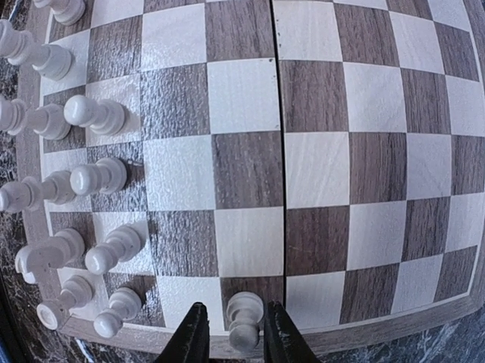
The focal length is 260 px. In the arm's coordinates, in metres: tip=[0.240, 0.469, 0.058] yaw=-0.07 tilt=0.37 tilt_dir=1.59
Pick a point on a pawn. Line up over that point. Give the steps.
Pawn: pixel (125, 302)
Where the gripper would land: (236, 313)
Offset right in the picture ≈ -0.051 m
Offset up in the picture ≈ -0.005 m (measured parallel to the ground, though from here the point appears above the landing spot)
Picture right, in the arm's axes = (cos(yaw), sin(yaw)) = (cos(-0.07), sin(-0.07)) = (0.998, -0.070)
Picture up, in the arm's axes = (-sin(yaw), cos(yaw)) = (0.070, 0.998)
Move = offset right × picture right + offset up × picture up = -0.051 × (0.998, -0.070) + (-0.005) × (0.070, 0.998) = (-0.051, -0.001) m
New position = tip + move = (0.240, 0.469) + (-0.051, -0.001) = (0.189, 0.468) m
Length of the move = √((-0.051)² + (-0.001)²) = 0.051 m
Already lined up (within 0.02 m)? 0.051 ≥ 0.02, so no
